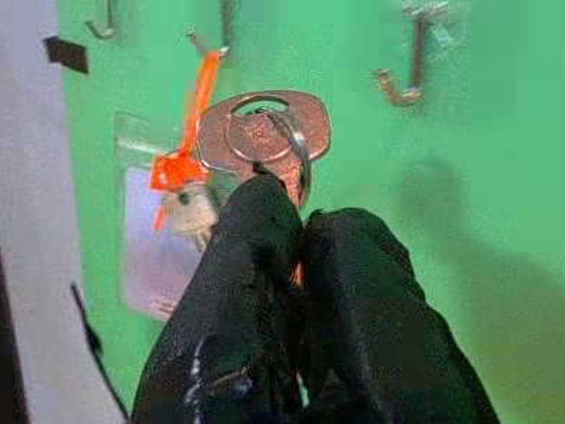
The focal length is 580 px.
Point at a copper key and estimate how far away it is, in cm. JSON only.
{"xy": [236, 139], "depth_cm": 11.7}
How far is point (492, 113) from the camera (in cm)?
14.1
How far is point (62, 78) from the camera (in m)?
0.377
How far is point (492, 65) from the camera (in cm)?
13.8
